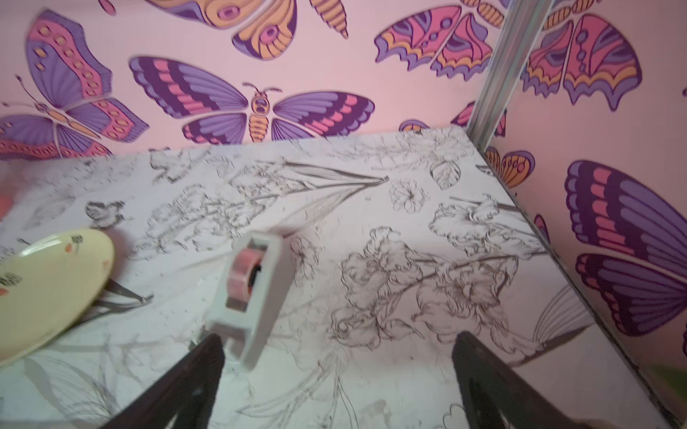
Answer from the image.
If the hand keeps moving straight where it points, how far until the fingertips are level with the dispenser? Still 0.105 m.
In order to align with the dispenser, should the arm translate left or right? For the dispenser, it's left.
